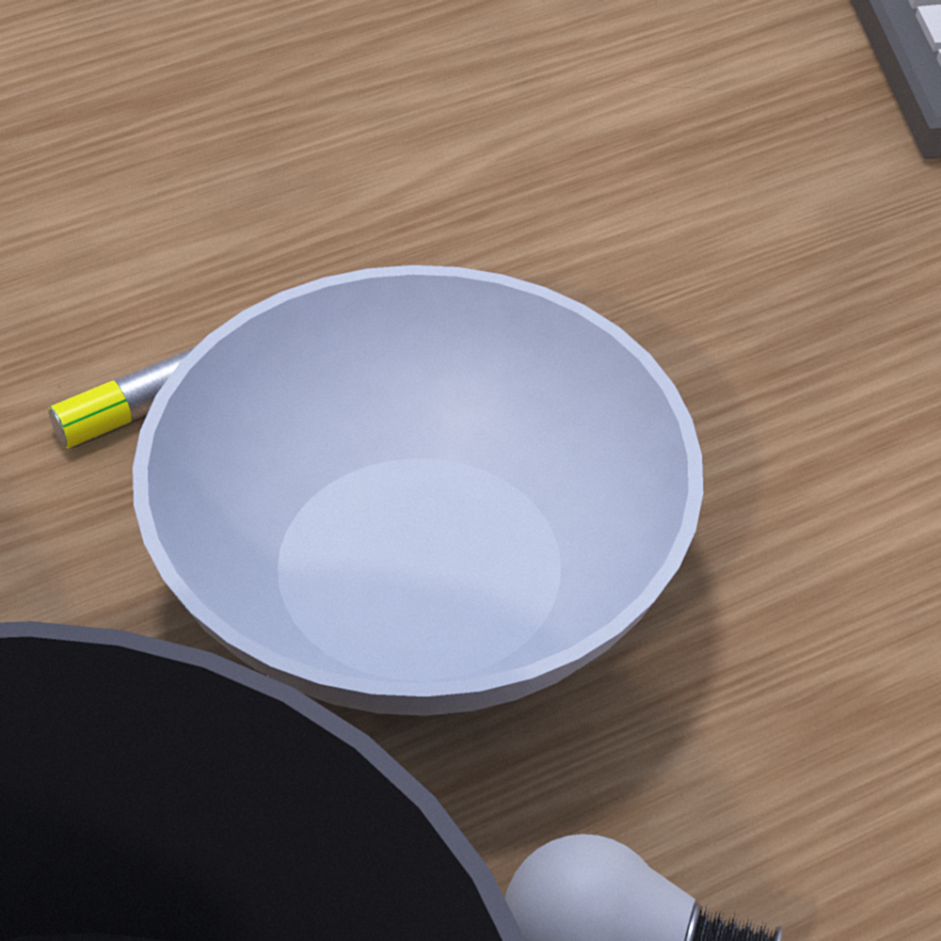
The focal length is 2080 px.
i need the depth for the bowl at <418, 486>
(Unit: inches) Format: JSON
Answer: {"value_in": 18.5}
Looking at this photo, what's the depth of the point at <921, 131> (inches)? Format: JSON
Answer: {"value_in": 21.6}
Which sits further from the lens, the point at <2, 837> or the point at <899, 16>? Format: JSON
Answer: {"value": "point at <899, 16>"}
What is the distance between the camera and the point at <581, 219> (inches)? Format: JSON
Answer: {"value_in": 21.1}
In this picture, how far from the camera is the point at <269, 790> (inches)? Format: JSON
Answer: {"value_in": 13.5}
